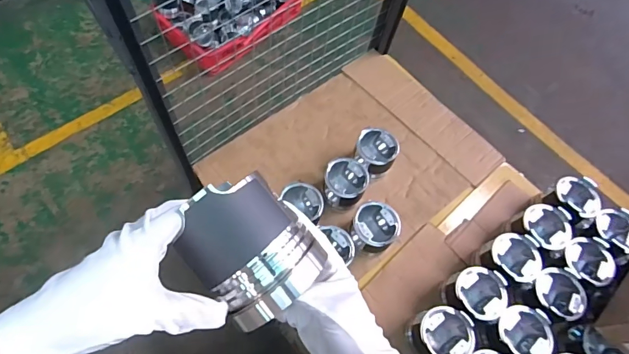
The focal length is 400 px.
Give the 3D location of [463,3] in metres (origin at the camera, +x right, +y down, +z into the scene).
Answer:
(0.720, -0.852, 1.977)

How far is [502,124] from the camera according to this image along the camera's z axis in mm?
1922

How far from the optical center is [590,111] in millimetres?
2027

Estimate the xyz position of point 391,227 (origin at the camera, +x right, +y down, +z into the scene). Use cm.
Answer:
(16.5, 10.7, 89.7)

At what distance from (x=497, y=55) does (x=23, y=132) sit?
2.170 m

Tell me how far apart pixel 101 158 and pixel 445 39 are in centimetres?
171.1

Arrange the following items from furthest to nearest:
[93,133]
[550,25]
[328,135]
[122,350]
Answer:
[550,25]
[93,133]
[122,350]
[328,135]

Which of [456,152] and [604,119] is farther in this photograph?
[604,119]

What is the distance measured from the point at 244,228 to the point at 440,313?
0.629 m

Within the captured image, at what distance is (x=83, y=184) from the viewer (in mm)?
1535

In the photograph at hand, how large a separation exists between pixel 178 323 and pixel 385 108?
942 millimetres

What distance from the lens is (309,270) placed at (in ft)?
1.080

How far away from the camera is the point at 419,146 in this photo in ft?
3.589

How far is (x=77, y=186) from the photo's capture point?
1.520 meters

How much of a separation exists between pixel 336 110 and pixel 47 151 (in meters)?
1.256

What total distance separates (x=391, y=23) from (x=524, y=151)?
1.102 meters

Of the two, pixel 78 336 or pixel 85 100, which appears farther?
pixel 85 100

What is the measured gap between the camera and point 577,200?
993mm

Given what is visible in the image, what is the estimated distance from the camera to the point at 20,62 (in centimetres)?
168.6

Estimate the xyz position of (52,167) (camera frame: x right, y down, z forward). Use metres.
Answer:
(-1.064, -0.037, 1.539)

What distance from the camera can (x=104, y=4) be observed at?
1.570 ft

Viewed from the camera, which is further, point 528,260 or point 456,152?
point 456,152

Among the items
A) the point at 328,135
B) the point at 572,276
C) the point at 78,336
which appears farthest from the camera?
the point at 328,135
